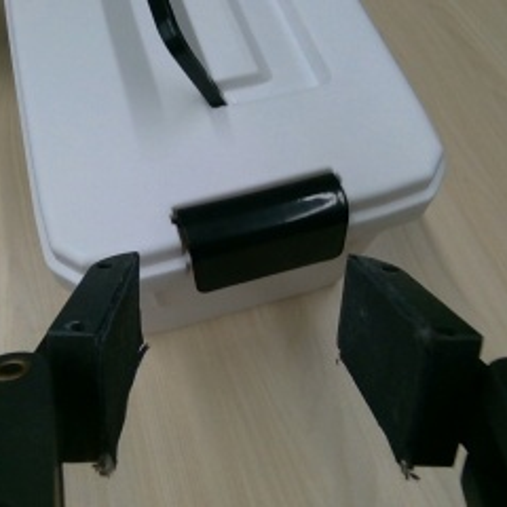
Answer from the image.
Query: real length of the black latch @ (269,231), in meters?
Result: Around 0.067 meters long.
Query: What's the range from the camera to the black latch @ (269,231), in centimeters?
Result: 18.5 centimeters, roughly.
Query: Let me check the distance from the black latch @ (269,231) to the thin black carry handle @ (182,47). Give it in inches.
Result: Roughly 3.1 inches.
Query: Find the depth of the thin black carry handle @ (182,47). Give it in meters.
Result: Its depth is about 0.177 meters.
